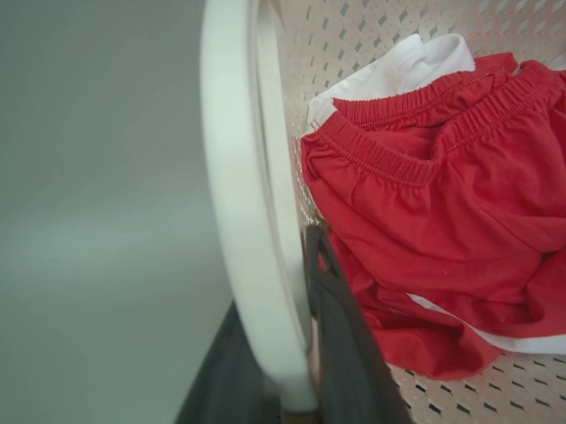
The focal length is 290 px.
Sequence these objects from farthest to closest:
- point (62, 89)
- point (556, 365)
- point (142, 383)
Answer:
point (62, 89) > point (142, 383) > point (556, 365)

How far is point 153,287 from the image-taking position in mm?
343

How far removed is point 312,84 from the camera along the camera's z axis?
0.613ft

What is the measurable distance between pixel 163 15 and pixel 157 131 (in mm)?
164

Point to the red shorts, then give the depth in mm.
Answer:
[475, 206], 149 mm

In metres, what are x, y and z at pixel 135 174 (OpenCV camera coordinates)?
(-0.174, -0.044, 0.346)

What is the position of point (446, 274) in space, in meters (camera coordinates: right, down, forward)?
(0.096, 0.037, 0.162)

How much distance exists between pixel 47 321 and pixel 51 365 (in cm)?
5.5

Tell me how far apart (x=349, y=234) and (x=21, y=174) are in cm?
42.3

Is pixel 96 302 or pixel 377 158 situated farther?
pixel 96 302

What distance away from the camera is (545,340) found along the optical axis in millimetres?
146

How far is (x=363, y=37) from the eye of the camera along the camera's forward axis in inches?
7.03

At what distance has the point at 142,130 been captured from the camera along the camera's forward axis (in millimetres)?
349

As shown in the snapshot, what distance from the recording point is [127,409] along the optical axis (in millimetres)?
310

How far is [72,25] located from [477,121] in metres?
0.48

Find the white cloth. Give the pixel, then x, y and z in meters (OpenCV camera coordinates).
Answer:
(404, 65), at (0.078, -0.095, 0.183)

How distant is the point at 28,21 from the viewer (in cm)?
37.0

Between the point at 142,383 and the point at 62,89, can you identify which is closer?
the point at 142,383

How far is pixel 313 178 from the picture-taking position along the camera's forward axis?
17.7 centimetres
